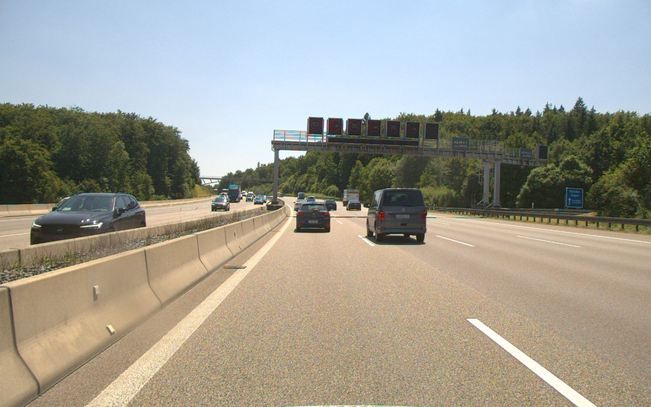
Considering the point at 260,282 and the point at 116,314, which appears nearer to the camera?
the point at 116,314

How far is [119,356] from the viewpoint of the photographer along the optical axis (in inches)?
217

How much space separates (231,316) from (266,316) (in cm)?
46

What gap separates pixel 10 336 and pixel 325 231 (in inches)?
926

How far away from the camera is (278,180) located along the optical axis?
5442 centimetres

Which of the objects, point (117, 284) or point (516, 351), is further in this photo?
point (117, 284)

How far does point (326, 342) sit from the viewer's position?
19.9 ft

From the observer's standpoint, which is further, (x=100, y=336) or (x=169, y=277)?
(x=169, y=277)

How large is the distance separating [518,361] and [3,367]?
4425 millimetres

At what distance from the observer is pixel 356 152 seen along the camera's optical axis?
54.9m

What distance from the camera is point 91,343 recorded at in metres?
5.34

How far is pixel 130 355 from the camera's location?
18.0 feet

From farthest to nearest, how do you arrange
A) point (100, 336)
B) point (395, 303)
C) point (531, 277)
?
point (531, 277)
point (395, 303)
point (100, 336)

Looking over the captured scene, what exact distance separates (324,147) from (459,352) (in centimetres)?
4952

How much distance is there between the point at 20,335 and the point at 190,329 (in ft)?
8.14

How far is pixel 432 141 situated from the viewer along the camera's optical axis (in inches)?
2206

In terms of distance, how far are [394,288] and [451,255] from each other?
6509 millimetres

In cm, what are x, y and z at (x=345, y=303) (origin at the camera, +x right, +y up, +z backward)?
(30, -144, -839)

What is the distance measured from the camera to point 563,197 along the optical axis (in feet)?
239

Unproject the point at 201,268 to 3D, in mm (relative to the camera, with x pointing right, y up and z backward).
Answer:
(-2417, -1199, -10901)

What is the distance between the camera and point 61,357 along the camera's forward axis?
4758mm

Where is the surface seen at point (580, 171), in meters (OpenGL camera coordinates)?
(33.91, 4.09, -74.00)

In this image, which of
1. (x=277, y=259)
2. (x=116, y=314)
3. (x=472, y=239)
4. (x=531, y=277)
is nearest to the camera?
(x=116, y=314)
